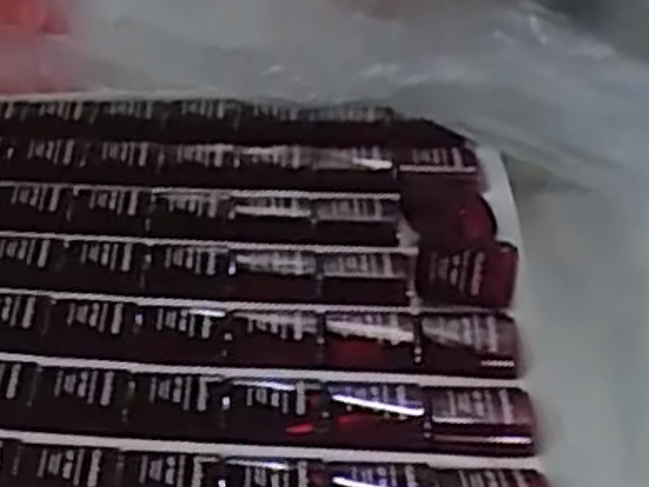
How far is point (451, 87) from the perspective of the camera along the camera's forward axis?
448 millimetres

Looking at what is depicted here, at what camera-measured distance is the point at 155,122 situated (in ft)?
2.00

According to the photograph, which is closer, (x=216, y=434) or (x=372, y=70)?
(x=216, y=434)

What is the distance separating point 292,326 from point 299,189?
10.4 centimetres

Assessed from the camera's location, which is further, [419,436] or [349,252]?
[349,252]

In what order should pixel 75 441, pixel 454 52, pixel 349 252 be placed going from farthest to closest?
pixel 349 252
pixel 454 52
pixel 75 441

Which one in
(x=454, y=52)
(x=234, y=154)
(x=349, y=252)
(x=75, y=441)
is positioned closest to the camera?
(x=75, y=441)

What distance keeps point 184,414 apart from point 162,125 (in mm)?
238

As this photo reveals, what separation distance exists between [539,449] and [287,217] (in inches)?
6.72

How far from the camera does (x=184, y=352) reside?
451 millimetres

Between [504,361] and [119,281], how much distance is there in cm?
17.7

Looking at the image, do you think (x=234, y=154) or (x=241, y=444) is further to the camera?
(x=234, y=154)

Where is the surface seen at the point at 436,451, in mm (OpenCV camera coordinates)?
(44, 84, 424)

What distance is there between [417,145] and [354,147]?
0.03 m

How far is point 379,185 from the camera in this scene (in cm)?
55.7

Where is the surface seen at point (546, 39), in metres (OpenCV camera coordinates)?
(0.085, -0.079, 0.440)

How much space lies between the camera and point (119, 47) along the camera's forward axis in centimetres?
60.2

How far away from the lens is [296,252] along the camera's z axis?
1.671 feet

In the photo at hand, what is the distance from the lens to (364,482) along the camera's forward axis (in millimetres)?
402

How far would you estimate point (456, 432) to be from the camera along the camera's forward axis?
430 millimetres

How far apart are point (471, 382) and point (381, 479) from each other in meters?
0.07

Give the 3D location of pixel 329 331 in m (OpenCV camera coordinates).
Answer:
(0.002, 0.040, 0.473)

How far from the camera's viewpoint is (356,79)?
472 mm
